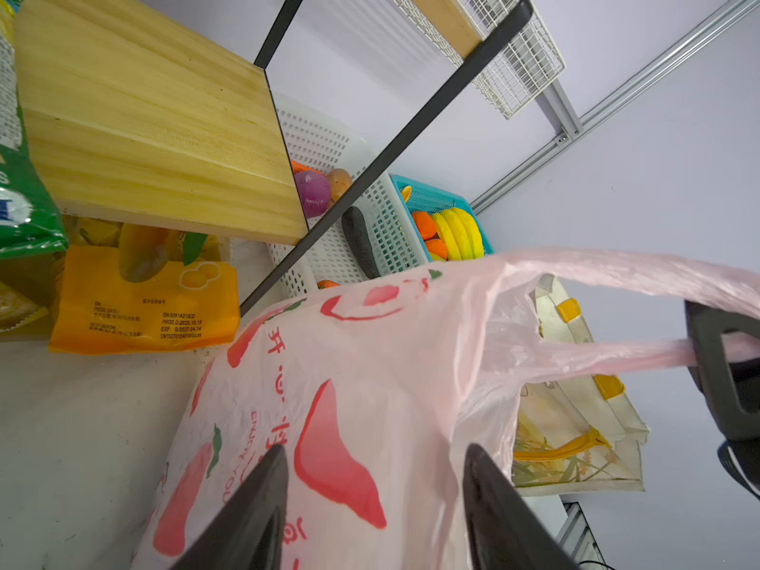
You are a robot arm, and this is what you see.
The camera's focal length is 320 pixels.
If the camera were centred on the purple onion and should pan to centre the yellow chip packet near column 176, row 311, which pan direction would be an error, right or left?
right

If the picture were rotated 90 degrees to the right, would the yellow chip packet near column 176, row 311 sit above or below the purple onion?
above

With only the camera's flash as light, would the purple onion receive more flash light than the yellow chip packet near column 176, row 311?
no

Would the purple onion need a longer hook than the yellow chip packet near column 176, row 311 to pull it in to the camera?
yes

